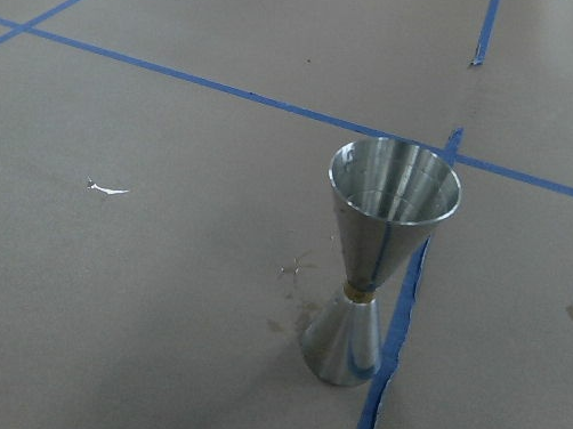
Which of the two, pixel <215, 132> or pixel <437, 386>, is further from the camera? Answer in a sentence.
Pixel <215, 132> is farther.

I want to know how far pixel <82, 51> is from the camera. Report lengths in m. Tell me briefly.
0.469m or so.

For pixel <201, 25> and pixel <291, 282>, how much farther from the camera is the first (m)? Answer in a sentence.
Depth difference is 0.222m.

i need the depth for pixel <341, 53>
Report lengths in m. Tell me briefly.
Looks like 0.511m.

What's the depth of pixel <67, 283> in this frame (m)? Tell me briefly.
0.288m or so.

